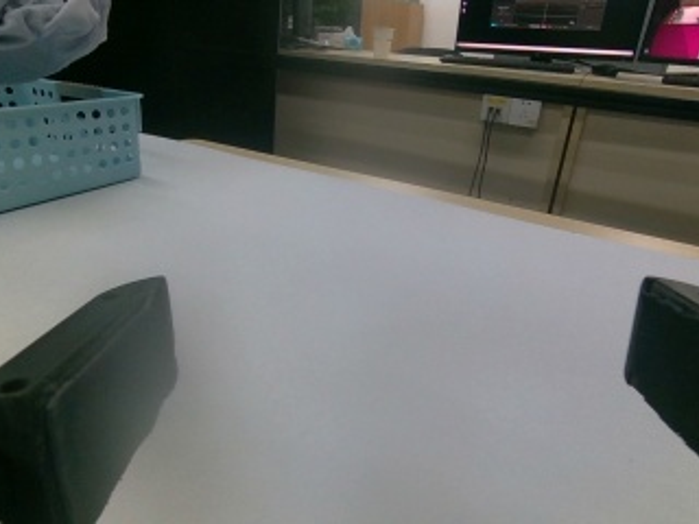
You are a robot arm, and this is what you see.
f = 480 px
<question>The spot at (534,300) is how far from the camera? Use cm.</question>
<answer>The range from the camera to the spot at (534,300) is 31.0 centimeters.</answer>
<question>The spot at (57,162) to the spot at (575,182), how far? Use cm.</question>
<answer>The spot at (57,162) and the spot at (575,182) are 135.2 centimeters apart.</answer>
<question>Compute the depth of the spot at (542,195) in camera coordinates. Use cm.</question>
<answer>Relative to the camera, the spot at (542,195) sits at a depth of 144.5 centimeters.</answer>
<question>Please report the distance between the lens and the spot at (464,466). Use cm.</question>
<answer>The spot at (464,466) is at a depth of 18.7 centimeters.</answer>
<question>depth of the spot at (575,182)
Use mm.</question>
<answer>Relative to the camera, the spot at (575,182) sits at a depth of 1392 millimeters.</answer>
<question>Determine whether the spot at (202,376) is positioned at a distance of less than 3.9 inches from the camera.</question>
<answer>no</answer>
